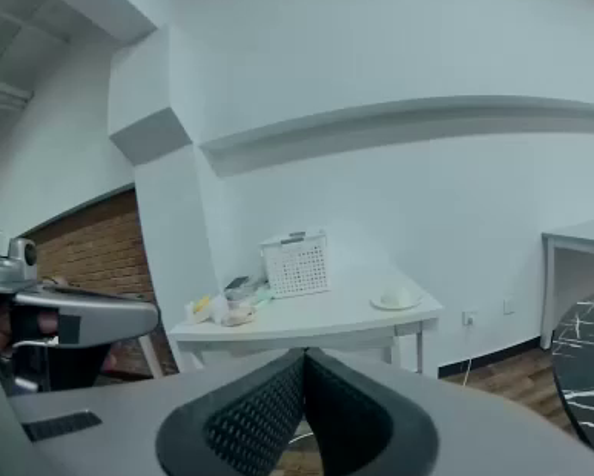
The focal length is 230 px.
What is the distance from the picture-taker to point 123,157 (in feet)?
3.69

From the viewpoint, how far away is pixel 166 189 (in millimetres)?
1040

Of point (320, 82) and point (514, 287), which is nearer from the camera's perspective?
point (320, 82)

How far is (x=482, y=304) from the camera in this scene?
1.03 meters

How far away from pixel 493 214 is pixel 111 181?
2.14 m

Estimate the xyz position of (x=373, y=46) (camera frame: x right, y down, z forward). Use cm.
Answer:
(34.4, -87.7, 84.2)

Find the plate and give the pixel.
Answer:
(393, 304)

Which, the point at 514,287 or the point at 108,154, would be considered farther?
the point at 108,154

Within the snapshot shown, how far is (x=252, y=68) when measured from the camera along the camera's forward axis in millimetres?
926

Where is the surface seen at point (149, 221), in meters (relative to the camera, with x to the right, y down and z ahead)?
(-0.752, -0.078, 1.078)

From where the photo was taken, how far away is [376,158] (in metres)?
1.05

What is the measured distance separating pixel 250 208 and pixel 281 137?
1.291ft

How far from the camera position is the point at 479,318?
1.04m

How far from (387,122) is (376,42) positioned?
389 millimetres

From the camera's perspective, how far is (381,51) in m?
0.84

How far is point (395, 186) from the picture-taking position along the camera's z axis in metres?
1.05

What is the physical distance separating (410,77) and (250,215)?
101.5cm
